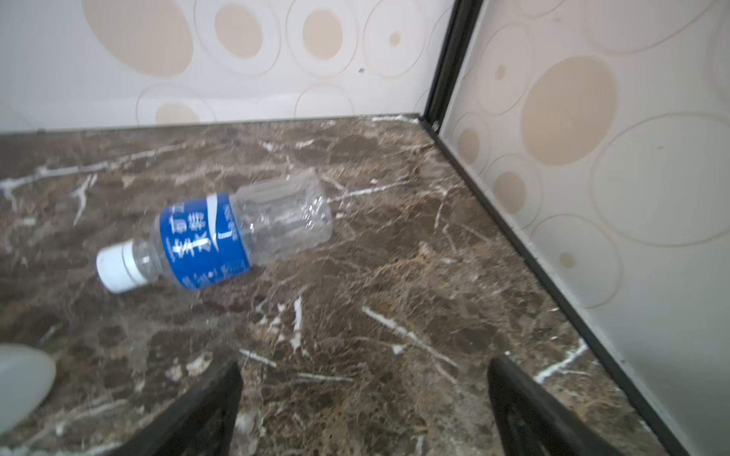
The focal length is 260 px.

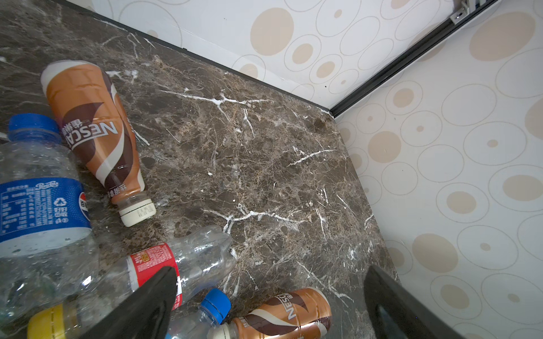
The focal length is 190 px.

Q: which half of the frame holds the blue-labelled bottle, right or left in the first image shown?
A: Left.
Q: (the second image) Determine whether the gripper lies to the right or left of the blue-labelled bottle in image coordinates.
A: Right.
